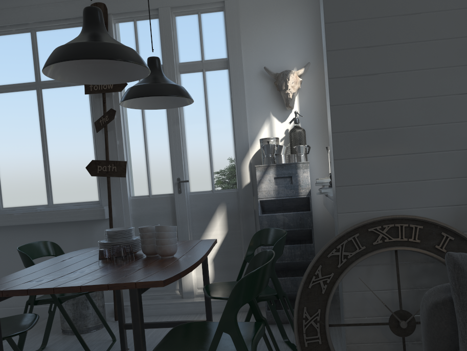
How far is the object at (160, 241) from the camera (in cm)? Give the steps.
Edges: (141, 242), (177, 242)
Real size ≈ 24.7 cm
Size in pixels = 177 − 141 = 36 px
Focal length ≈ 450 px
Depth = focal length × real size ÷ size in pixels = 450 × 24.7 ÷ 36 = 308.8 cm
